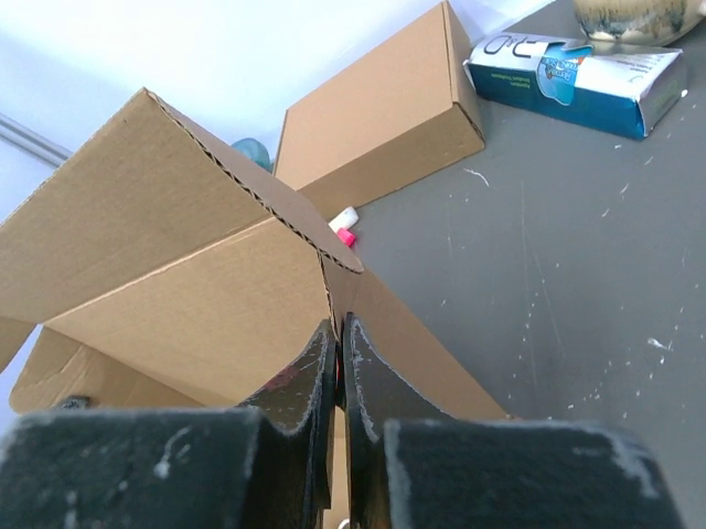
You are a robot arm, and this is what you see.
Prompt: Can u tell how long the blue carton is
(a) 0.096 m
(b) 0.192 m
Response: (b)

